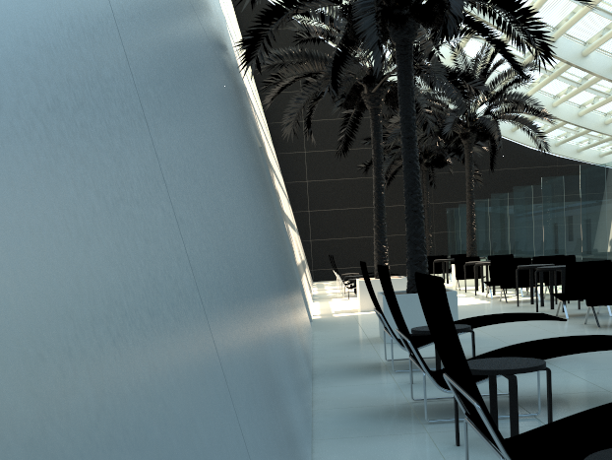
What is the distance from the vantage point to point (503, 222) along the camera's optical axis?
84.0ft

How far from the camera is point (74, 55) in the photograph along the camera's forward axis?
1893 millimetres

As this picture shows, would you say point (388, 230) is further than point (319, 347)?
Yes

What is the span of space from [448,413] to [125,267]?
5.06 metres

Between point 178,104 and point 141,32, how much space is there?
547mm

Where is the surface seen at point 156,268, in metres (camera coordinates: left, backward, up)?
(0.36, -2.06, -0.09)

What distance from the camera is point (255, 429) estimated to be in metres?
2.95

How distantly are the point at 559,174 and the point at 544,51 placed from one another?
26.2m

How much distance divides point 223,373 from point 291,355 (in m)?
3.77

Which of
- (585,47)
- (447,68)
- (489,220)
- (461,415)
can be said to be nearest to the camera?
(461,415)

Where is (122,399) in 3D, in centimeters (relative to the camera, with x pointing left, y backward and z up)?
(30, -139, -28)

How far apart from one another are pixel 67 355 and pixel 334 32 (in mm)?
17735

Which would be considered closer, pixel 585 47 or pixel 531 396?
pixel 531 396

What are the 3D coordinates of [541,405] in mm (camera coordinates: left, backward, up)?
(-1822, -6467, -1343)

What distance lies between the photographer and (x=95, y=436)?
1196mm

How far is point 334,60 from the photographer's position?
45.0ft

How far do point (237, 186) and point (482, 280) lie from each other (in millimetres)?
16450

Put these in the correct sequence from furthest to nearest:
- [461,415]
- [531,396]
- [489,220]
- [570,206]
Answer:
[489,220]
[570,206]
[531,396]
[461,415]

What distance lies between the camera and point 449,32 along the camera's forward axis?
10286 millimetres

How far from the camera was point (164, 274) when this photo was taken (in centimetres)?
214

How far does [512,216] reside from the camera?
25.1 meters

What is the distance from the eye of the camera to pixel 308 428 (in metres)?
5.75
